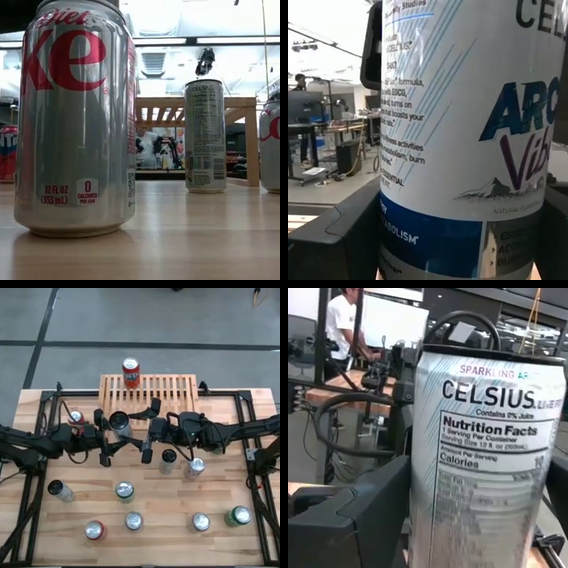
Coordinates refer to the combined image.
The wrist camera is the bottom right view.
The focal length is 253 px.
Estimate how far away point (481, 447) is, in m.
0.073
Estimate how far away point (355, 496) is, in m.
0.069
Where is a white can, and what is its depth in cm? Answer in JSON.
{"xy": [481, 454], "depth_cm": 7.3}
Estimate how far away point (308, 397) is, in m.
1.437
